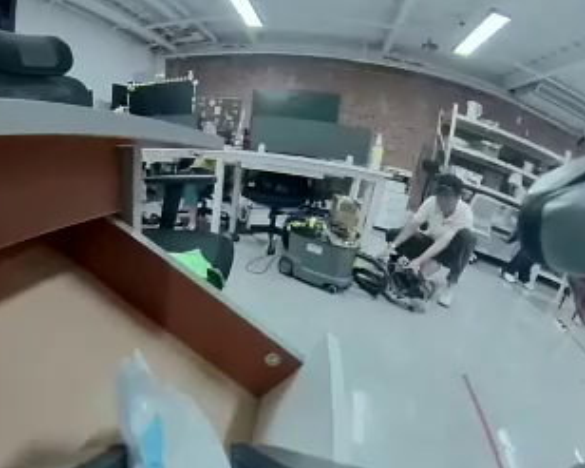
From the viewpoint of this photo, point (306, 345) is 1307 mm away.
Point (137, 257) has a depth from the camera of 191 mm.
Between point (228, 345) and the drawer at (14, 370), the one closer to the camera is the drawer at (14, 370).
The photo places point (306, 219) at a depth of 1905 mm.
